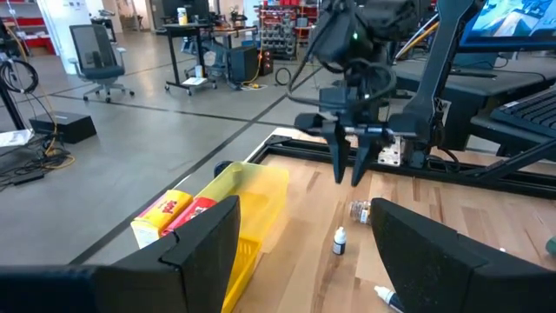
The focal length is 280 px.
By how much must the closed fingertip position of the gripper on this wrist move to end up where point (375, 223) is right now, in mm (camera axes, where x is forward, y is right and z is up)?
(-7, 25, -4)

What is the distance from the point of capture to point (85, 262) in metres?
1.515

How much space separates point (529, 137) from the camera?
680 mm

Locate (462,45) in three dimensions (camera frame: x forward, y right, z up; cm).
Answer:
(79.9, 52.3, 32.5)

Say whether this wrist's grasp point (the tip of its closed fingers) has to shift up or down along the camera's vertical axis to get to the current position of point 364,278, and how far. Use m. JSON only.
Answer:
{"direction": "down", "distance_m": 0.155}

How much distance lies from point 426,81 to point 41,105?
4.425 m

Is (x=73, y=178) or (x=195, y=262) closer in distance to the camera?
(x=195, y=262)

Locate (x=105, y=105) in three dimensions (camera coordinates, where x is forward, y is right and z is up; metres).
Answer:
(3.766, -2.361, 0.720)

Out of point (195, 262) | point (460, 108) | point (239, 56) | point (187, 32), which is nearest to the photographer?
point (195, 262)

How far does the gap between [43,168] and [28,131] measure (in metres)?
0.587

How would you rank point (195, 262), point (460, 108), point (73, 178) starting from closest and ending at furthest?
point (195, 262)
point (460, 108)
point (73, 178)

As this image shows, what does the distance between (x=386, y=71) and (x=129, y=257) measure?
0.399 metres

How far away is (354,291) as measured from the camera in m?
0.389

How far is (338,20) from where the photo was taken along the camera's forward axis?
349mm

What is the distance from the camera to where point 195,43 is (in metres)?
4.129

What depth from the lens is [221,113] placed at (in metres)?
3.479

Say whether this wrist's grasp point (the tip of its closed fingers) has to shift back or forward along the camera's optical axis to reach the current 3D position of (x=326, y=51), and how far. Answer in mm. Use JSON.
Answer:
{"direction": "forward", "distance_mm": 243}

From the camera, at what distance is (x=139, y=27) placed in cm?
563.1

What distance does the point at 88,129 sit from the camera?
290.4 centimetres

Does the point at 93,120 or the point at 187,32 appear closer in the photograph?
the point at 93,120

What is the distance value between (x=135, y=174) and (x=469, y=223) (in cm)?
234.2

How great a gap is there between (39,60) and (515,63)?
747.1 centimetres

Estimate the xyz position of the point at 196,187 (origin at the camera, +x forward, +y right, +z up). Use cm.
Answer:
(211.7, -63.0, -21.3)

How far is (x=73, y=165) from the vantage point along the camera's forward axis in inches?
95.13

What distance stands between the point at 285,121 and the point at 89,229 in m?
2.141

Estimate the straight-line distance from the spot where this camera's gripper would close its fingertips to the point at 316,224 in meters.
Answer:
0.417
